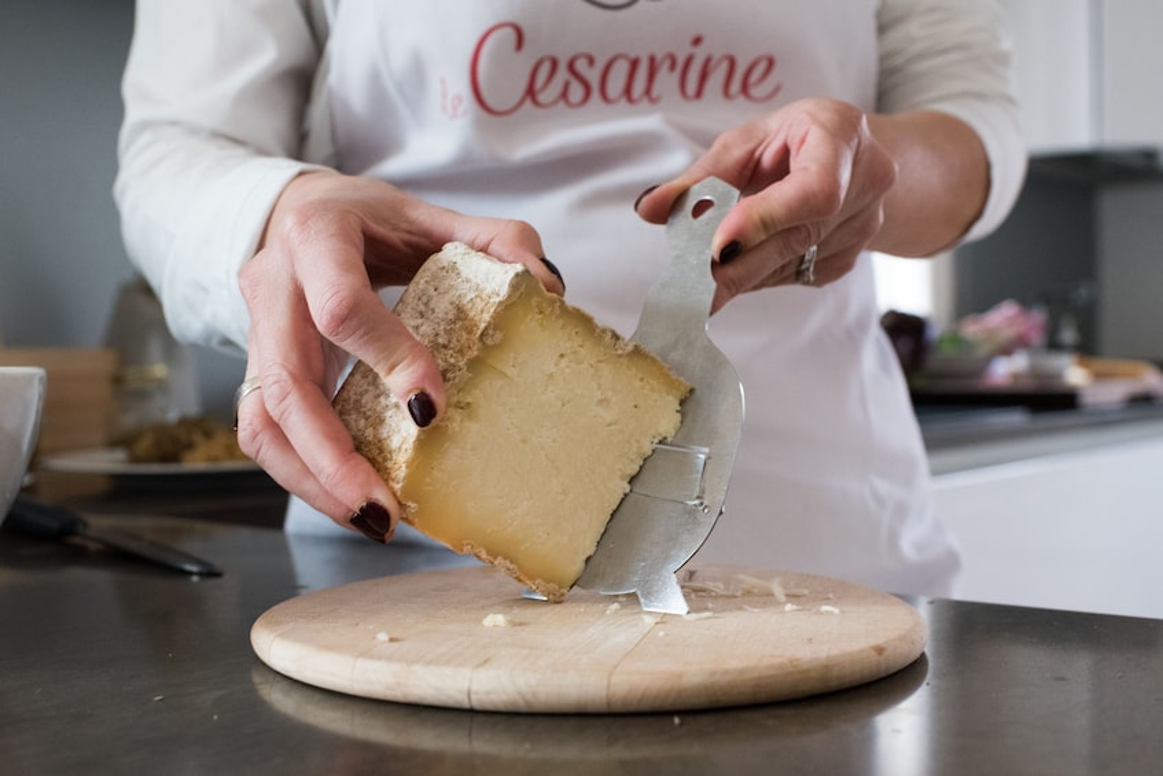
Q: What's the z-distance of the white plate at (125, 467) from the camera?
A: 59.2in, roughly.
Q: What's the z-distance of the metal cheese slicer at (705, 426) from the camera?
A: 36.7in, roughly.
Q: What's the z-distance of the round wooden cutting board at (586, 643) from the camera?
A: 32.6in, roughly.
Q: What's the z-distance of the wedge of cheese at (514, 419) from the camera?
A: 35.8in, roughly.
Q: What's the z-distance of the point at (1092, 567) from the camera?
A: 82.7in, roughly.
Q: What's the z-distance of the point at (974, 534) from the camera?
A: 74.0in, roughly.
